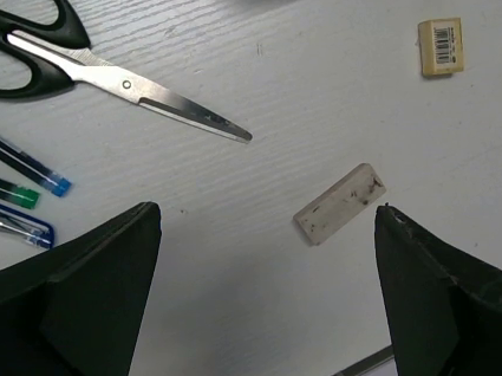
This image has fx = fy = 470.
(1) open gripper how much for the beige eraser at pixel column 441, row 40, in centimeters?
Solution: ~2.4 cm
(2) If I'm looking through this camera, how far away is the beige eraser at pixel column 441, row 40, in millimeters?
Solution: ~274 mm
